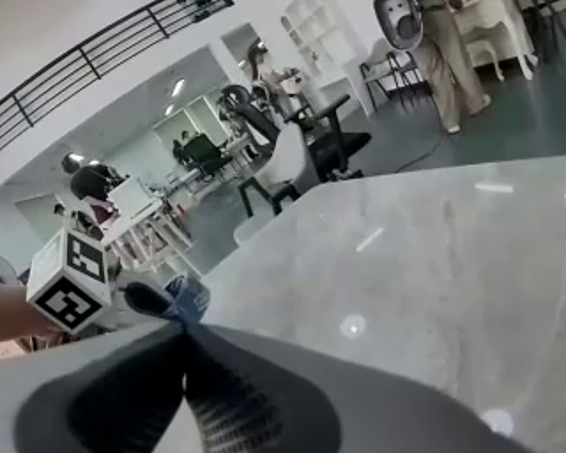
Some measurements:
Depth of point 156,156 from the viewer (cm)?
755.1 cm
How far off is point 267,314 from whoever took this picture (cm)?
40.6 cm
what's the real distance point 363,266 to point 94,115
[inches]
200.5 in
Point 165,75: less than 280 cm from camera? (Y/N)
N
